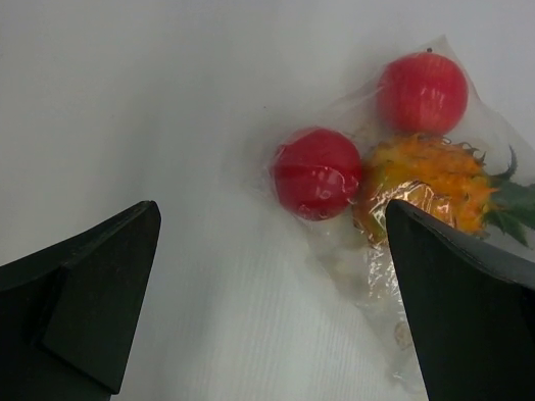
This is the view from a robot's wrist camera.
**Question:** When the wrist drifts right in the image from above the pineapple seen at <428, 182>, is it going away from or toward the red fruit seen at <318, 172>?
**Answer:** away from

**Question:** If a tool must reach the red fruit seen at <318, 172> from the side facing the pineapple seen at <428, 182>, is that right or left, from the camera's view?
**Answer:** right

